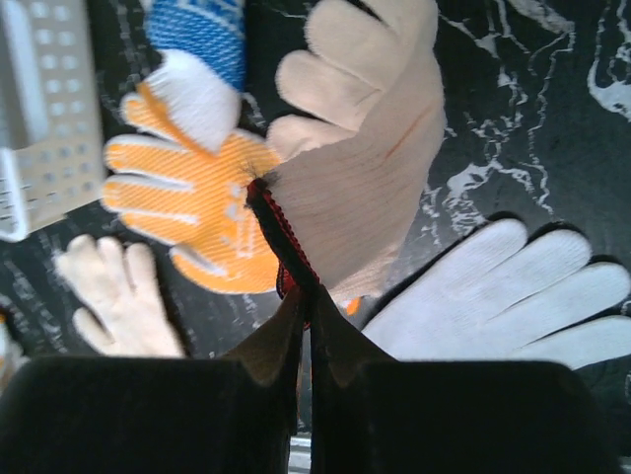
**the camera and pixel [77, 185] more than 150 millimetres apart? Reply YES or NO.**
YES

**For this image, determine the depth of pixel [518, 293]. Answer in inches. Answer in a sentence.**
From where the picture was taken, pixel [518, 293] is about 9 inches away.

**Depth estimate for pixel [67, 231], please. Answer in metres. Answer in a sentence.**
Measured from the camera, pixel [67, 231] is 0.37 metres away.

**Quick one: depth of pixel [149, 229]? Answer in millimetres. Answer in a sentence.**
Pixel [149, 229] appears at a camera distance of 319 millimetres.

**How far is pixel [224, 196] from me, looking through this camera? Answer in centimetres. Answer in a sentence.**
The distance between the lens and pixel [224, 196] is 27 centimetres.

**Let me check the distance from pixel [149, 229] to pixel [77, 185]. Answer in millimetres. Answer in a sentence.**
Measured point to point, pixel [149, 229] and pixel [77, 185] are 61 millimetres apart.

